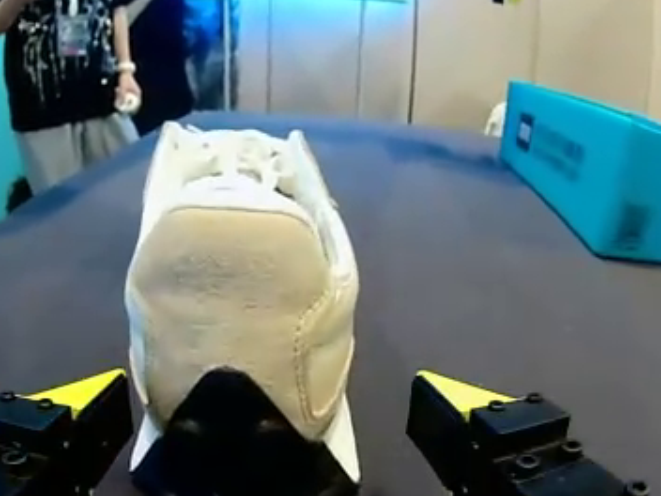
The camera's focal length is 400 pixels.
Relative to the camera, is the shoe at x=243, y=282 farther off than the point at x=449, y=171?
No
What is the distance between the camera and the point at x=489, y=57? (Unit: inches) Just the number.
67.5
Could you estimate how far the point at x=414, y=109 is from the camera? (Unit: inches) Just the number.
75.4
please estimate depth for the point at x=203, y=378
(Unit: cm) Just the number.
8.7
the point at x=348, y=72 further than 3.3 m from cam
No
